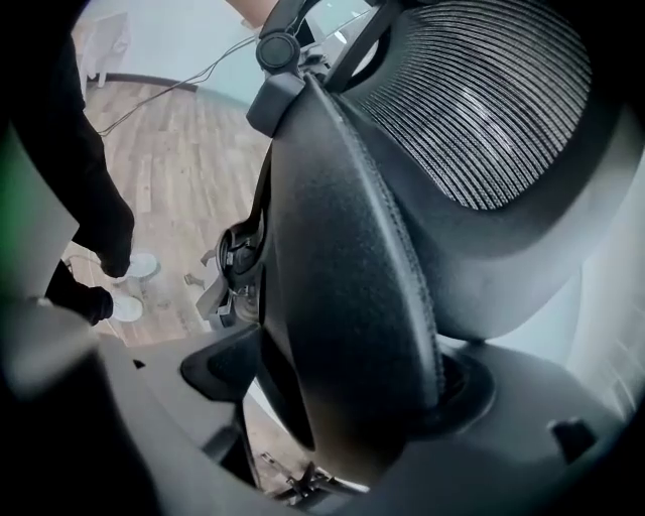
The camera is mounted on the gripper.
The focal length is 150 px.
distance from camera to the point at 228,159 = 1.078 metres.
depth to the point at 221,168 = 1.010 metres.
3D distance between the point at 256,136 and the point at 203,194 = 1.134 metres.
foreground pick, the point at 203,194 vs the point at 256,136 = The point at 203,194.
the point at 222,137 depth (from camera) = 1.077 metres.
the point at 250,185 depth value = 1.188 metres.
